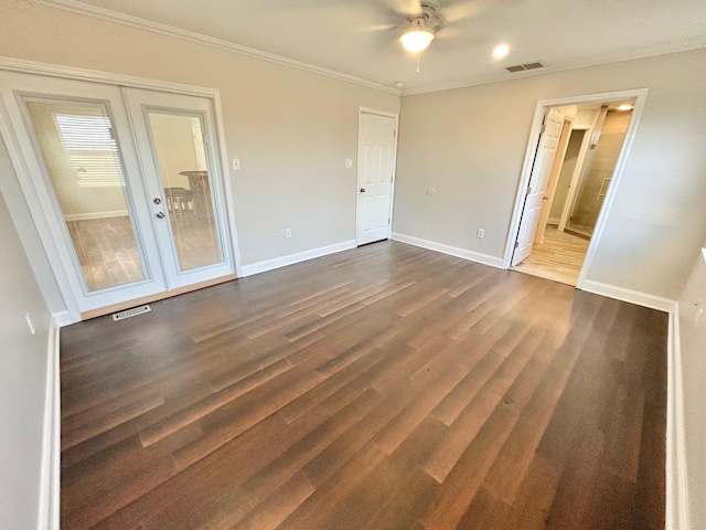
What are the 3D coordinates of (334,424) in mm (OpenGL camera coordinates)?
(-109, -958, -1701)

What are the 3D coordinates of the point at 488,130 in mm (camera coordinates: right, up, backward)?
(1874, 1858, -3926)

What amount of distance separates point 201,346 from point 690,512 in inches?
116

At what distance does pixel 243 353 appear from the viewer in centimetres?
229

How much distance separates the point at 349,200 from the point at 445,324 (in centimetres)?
266

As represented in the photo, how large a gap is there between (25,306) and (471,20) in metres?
3.81

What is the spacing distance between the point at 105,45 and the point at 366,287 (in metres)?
3.22

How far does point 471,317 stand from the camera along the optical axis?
2873 mm

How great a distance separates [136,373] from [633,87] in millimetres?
5164

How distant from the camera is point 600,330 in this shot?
8.86ft

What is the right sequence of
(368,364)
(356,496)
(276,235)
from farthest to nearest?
(276,235) → (368,364) → (356,496)

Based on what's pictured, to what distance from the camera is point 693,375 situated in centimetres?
171

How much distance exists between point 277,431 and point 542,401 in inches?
68.3

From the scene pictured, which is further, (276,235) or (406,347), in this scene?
(276,235)

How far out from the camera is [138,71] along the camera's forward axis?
2.47 meters

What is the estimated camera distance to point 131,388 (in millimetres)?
1939

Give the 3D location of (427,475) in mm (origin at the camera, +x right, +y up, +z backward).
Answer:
(380, -1071, -1443)

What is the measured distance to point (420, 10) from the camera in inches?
81.7

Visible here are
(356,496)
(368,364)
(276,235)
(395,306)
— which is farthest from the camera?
(276,235)

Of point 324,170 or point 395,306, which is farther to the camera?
point 324,170

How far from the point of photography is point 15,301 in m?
1.70

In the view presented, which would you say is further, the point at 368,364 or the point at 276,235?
the point at 276,235

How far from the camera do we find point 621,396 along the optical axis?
76.5 inches
